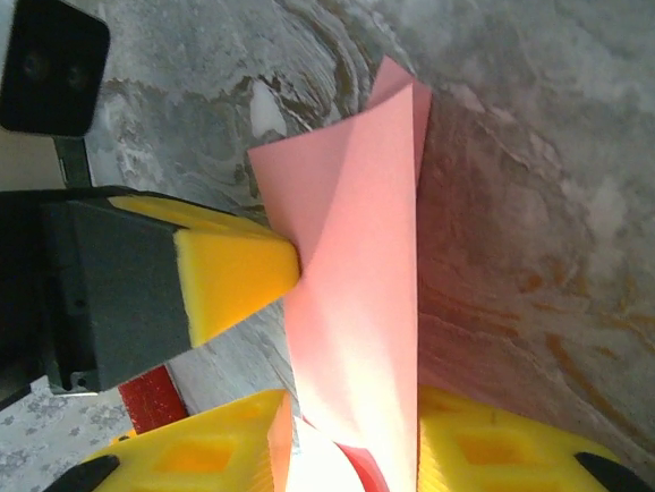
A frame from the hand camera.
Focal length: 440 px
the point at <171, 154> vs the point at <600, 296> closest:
The point at <600, 296>.
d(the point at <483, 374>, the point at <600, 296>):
3.5 centimeters.
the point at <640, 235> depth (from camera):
6.5 centimeters.
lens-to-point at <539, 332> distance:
8.4 centimeters.
